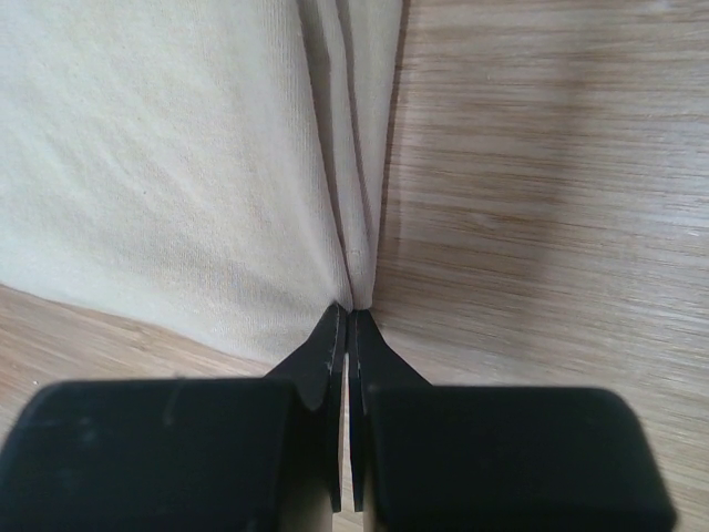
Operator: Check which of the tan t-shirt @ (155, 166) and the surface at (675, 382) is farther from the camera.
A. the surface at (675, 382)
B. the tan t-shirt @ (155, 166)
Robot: B.
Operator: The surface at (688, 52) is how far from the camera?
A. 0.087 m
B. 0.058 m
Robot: A.
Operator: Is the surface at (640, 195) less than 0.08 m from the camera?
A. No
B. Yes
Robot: A.
